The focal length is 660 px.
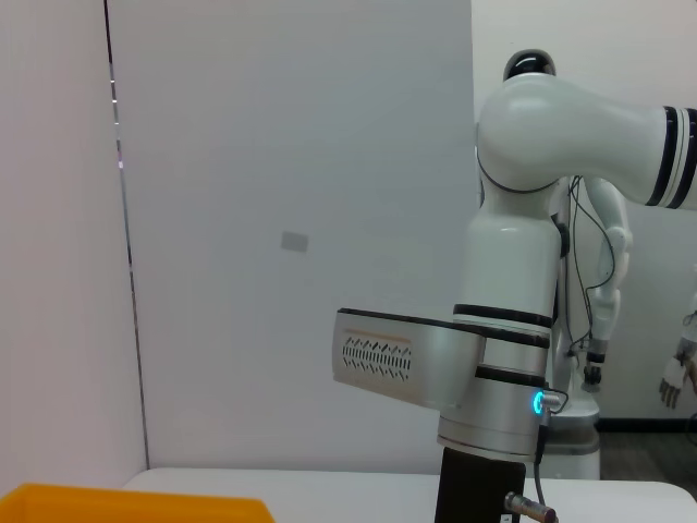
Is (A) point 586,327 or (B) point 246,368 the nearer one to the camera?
(B) point 246,368

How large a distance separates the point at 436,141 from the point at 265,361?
0.31 meters

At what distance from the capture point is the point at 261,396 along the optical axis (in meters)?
0.77

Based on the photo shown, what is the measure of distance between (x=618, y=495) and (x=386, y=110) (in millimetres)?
453

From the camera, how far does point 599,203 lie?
6.999 ft

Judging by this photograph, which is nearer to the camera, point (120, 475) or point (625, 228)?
point (120, 475)

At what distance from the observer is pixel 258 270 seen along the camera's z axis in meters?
0.75

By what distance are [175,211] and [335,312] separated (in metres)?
0.21

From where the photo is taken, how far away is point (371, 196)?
722mm

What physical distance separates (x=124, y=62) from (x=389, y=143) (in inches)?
12.02

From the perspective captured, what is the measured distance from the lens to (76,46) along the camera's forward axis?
2.242 ft

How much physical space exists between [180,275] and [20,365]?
21.4 centimetres

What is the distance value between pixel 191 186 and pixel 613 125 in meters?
0.47

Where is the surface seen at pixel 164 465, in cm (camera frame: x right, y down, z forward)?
(-21.1, 24.2, 80.0)

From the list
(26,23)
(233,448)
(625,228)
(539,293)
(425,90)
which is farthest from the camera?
(625,228)

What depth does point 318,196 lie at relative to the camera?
730mm

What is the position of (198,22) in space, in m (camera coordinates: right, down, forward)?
(-0.153, -0.261, 0.720)

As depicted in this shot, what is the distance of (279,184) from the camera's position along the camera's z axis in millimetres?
735

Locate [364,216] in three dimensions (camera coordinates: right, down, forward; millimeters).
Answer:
(25, -53, 726)

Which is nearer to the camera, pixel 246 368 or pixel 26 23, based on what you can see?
pixel 26 23

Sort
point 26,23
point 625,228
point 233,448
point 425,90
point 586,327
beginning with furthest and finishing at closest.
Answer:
point 586,327, point 625,228, point 233,448, point 425,90, point 26,23

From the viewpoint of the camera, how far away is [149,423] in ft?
2.61

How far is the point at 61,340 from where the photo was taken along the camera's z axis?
64.9cm
